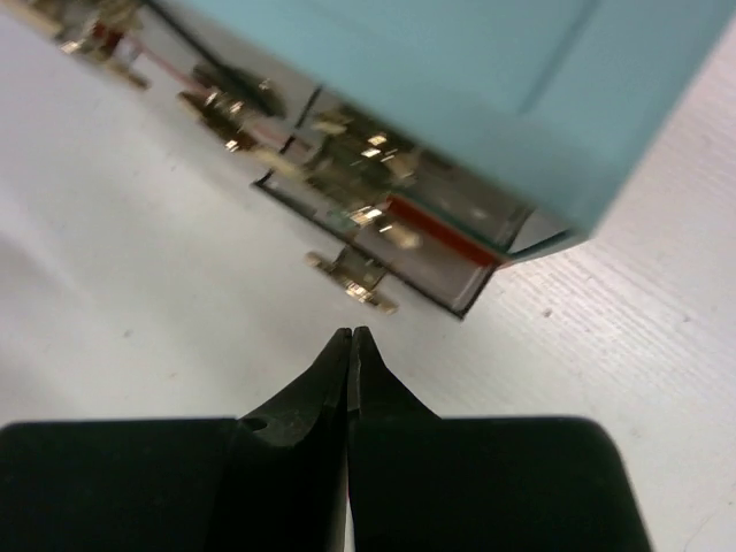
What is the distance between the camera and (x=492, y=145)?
58mm

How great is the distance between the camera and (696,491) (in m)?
0.184

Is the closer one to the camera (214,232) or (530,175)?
(530,175)

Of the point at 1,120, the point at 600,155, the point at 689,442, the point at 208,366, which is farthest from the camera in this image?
the point at 1,120

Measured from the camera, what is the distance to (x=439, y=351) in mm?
204

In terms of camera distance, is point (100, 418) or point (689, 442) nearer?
point (689, 442)

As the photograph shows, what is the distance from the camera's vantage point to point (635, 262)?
0.190 metres

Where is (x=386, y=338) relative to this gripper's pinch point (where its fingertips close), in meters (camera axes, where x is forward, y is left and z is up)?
(0.059, -0.013, -0.008)

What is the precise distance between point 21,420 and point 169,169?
0.157m

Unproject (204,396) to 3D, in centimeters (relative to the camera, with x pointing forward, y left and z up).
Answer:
(22.3, 8.2, -5.8)

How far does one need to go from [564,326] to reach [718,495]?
0.295 ft

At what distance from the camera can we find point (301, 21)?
0.063 metres

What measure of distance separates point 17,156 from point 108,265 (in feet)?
0.273

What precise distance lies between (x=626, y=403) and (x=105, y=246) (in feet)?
0.851

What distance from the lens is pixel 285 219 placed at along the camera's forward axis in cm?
21.8

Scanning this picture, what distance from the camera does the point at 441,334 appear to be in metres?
0.204

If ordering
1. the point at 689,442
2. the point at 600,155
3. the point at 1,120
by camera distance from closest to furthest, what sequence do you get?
the point at 600,155 → the point at 689,442 → the point at 1,120

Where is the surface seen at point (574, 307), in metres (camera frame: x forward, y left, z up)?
(0.194, -0.088, -0.012)

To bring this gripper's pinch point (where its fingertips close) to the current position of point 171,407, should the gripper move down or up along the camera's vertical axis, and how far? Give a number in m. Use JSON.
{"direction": "down", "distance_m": 0.045}

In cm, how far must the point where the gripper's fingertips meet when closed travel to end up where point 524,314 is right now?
8.7

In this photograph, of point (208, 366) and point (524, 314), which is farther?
point (208, 366)

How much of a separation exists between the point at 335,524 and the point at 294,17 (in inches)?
2.91

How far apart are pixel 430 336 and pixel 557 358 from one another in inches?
2.16

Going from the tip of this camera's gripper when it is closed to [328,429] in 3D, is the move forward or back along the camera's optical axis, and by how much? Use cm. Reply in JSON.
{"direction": "back", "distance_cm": 7.7}

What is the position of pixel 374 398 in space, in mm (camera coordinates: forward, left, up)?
(87, -1, -23)

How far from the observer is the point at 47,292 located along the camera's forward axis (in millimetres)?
240

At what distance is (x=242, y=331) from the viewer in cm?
22.0
